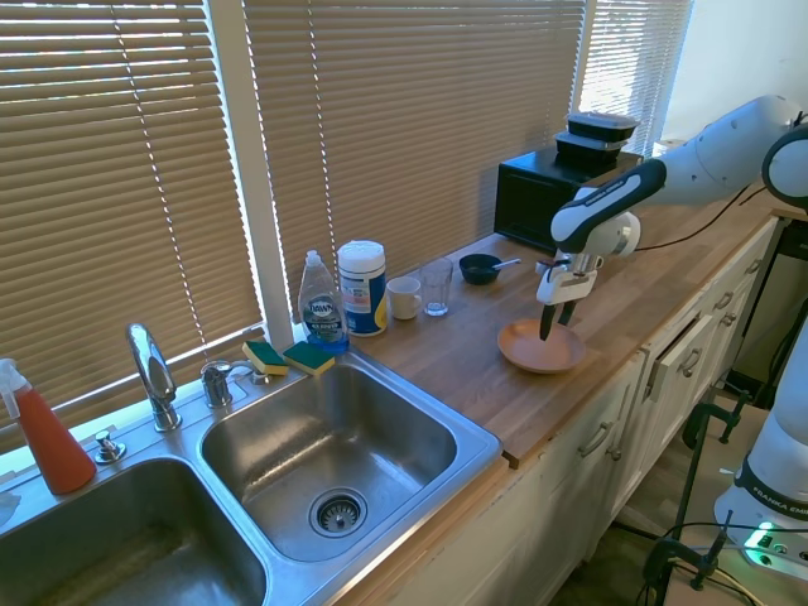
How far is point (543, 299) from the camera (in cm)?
107.7
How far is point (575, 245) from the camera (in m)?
0.955
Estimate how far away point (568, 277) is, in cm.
109.5
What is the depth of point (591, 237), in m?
0.950
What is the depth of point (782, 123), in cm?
67.8
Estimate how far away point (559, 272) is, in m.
1.062
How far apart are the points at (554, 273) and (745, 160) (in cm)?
40.8
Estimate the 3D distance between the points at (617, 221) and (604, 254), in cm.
6.8
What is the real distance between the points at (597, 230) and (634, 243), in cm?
9.2
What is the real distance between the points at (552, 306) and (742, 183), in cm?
43.8
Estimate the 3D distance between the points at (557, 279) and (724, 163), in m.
0.388
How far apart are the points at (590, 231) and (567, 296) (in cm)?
22.3
